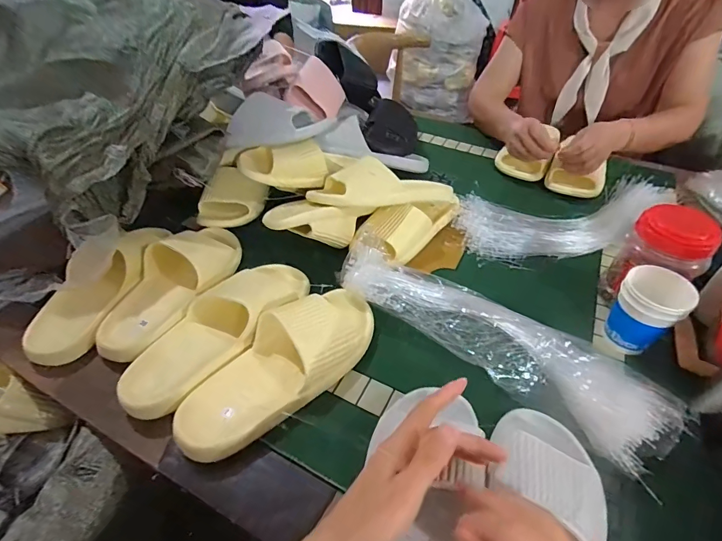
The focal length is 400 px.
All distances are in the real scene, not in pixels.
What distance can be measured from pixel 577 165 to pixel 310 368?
0.638 meters

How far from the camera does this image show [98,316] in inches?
20.21

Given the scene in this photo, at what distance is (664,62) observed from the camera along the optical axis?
34.71 inches

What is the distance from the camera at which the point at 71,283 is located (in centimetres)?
52.9

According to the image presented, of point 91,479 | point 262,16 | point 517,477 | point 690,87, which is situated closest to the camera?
point 517,477

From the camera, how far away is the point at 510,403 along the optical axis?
1.509 feet

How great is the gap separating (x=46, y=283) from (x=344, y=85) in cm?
63.6

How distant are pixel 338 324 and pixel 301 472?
166 mm

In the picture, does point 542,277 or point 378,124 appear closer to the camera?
point 542,277

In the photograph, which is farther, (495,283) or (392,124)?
(392,124)

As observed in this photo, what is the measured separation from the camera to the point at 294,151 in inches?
26.23

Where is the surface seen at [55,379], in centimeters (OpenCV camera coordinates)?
(-37.5, 13.3, 48.7)

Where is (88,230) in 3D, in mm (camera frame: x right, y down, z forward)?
(-376, -55, 547)

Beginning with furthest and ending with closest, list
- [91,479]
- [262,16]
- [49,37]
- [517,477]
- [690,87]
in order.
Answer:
1. [690,87]
2. [49,37]
3. [262,16]
4. [91,479]
5. [517,477]

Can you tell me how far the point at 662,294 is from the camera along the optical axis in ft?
1.546

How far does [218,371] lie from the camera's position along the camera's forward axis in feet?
1.503

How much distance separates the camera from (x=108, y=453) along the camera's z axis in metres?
0.451

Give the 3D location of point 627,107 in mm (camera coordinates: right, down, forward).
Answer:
(638, -390, 947)

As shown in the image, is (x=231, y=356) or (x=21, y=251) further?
(x=21, y=251)

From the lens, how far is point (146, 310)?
20.92 inches

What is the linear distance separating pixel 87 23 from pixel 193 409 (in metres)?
0.584

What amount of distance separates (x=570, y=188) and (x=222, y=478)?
0.771 metres

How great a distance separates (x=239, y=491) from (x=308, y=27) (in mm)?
1479
